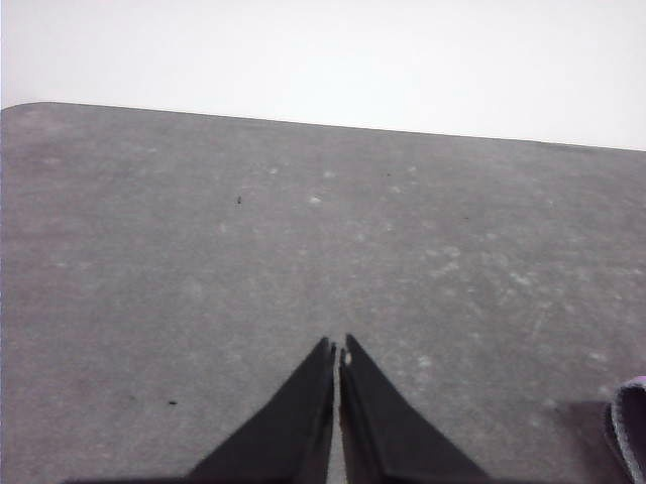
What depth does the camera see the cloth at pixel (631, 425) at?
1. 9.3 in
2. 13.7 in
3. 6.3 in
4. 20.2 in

1. 9.3 in

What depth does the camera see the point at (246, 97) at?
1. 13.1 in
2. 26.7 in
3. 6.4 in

2. 26.7 in

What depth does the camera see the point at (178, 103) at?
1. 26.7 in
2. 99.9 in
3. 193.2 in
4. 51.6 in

1. 26.7 in

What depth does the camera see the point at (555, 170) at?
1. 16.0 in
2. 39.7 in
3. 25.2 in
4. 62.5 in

3. 25.2 in

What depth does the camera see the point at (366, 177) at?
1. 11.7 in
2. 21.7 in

2. 21.7 in

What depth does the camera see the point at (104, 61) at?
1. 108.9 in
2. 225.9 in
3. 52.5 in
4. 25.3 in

4. 25.3 in

